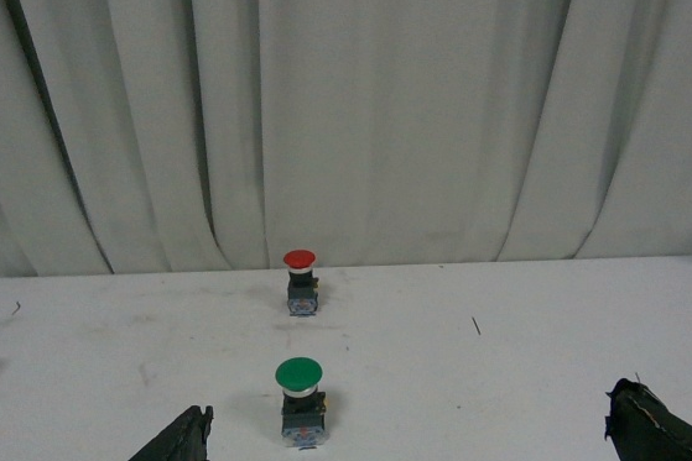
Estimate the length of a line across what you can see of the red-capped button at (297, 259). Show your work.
Actual span ≈ 3.6 cm
Edges: (284, 259), (315, 259)
Span in pixels = 315 - 284 = 31 px
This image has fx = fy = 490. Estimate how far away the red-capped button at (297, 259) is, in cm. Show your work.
Distance = focal length · actual span / span in pixels = 490 · 3.6 / 31 = 56.9 cm
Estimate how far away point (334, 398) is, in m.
0.48
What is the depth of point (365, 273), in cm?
70.0
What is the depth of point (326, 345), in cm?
55.8
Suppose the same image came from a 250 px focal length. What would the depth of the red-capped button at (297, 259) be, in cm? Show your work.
Distance = focal length · actual span / span in pixels = 250 · 3.6 / 31 = 29.0 cm
